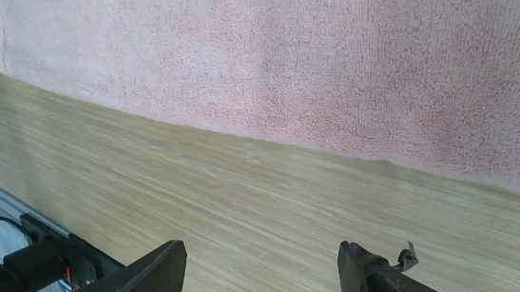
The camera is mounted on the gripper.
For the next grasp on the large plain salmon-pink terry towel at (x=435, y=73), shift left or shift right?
right
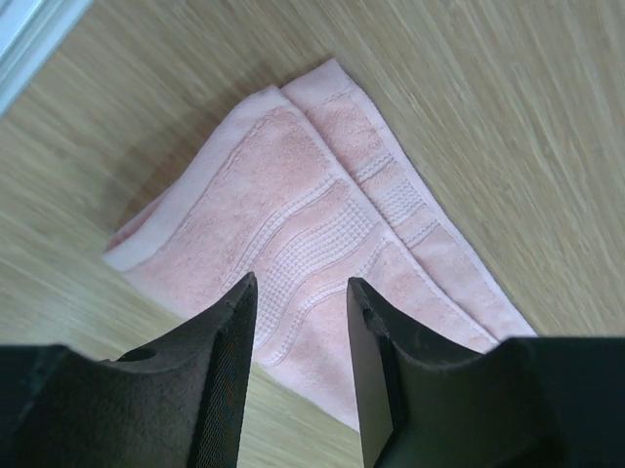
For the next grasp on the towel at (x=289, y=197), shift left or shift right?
left
